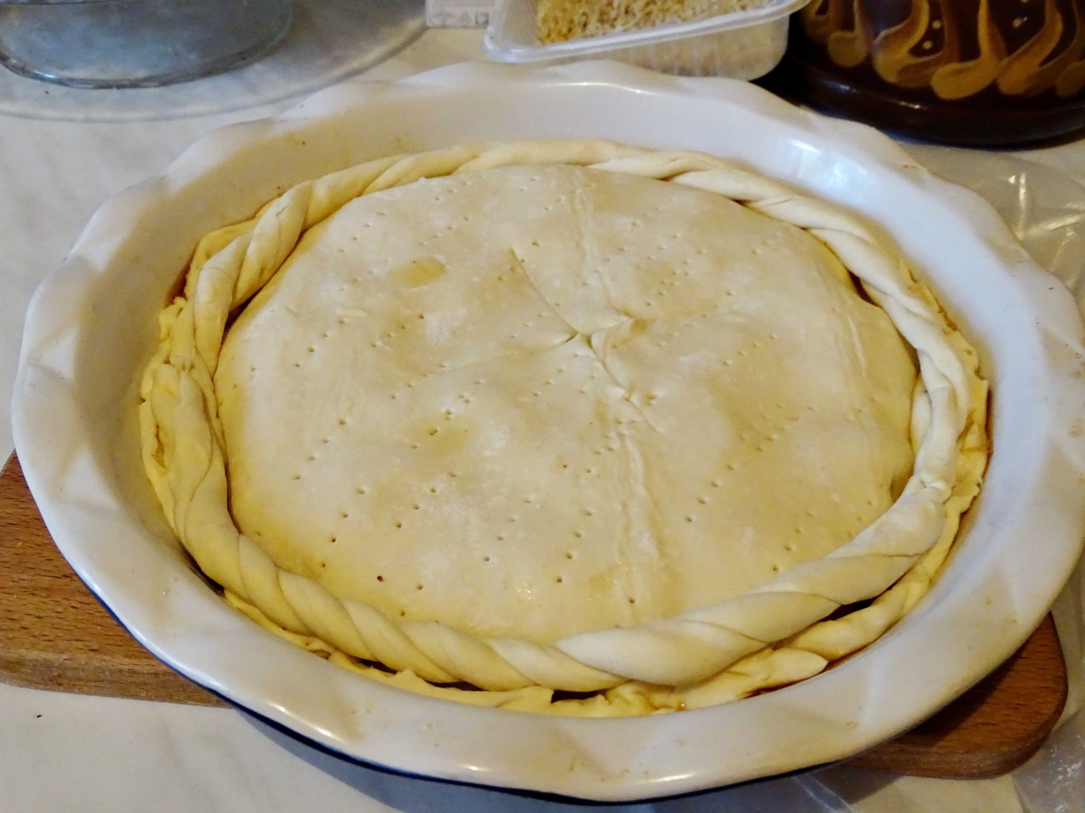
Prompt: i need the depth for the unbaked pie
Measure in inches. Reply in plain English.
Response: Looking through the camera, the unbaked pie is about 14.5 in away.

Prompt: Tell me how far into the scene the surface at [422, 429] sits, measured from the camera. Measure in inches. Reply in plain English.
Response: The camera is separated from the surface at [422, 429] by 14.6 in.

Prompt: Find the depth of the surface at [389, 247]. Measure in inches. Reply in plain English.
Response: The image puts the surface at [389, 247] at a depth of 16.9 in.

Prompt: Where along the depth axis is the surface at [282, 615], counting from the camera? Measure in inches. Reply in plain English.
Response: Seen from the camera, the surface at [282, 615] lies at a depth of 12.9 in.

